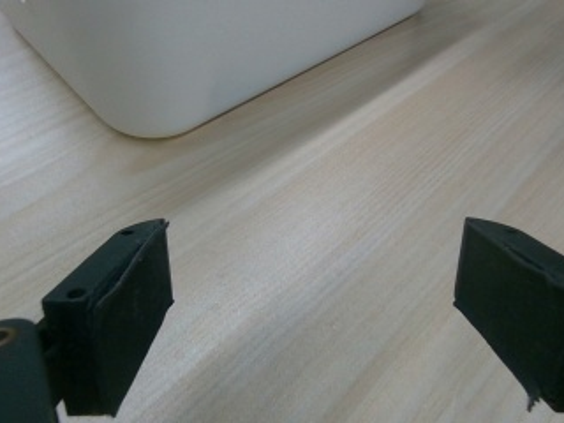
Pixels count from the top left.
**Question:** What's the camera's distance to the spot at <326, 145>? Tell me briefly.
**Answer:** Approximately 20.4 centimeters.

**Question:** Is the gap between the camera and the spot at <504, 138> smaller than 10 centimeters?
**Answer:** no

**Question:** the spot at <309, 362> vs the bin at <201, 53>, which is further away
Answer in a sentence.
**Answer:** The more distant is the bin at <201, 53>.

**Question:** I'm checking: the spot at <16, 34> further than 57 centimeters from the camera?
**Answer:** no

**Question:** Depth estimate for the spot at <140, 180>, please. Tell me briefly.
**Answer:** 18.0 centimeters or so.

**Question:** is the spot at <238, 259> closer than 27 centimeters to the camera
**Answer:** yes

